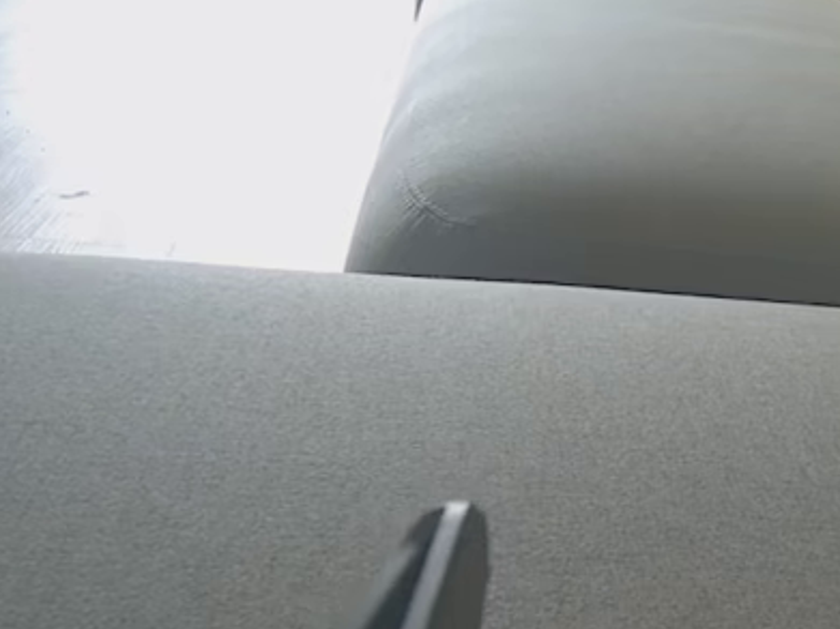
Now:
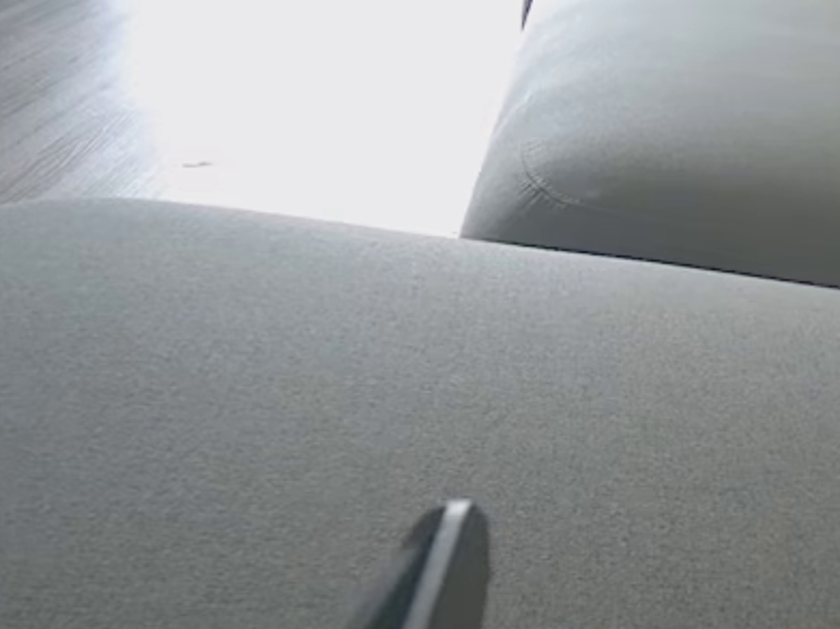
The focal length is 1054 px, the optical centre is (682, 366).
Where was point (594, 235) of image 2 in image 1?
[482, 256]
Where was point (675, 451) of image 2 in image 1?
[563, 514]
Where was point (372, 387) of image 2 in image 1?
[212, 464]
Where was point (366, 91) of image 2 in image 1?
[256, 106]
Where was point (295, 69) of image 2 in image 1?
[180, 88]
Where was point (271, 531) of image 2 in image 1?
out of view
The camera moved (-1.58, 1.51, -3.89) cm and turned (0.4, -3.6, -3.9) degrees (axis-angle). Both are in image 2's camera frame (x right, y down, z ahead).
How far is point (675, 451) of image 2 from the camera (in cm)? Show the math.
In image 1: (563, 514)
Lens distortion: small
Corrected for the turn = (563, 514) rotated by (-0.4, 3.6, 3.9) degrees = (620, 515)
Parallax in y = 515 − 451 = 64 px
Pixels from centre = 515 − 366 = 149 px
Depth = (focal length × move down − pixels from centre × move ahead) / parallax = (1054 × 1.51 − 149 × (-3.89)) / 64 = (1591.54 − (-579.61)) / 64 = 2171.15 / 64 = 33.9 cm
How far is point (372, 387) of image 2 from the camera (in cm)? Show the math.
In image 1: (212, 464)
Lens distortion: small
Corrected for the turn = (212, 464) rotated by (-0.4, 3.6, 3.9) degrees = (283, 440)
Parallax in x = 283 − 372 = -89 px
Pixels from centre = 283 − 682 = -399 px
Depth = (focal length × move right − pixels from centre × move ahead) / parallax = (1054 × (-1.58) − (-399) × (-3.89)) / (-89) = (-1665.32 − 1552.11) / (-89) = -3217.43 / (-89) = 36.2 cm
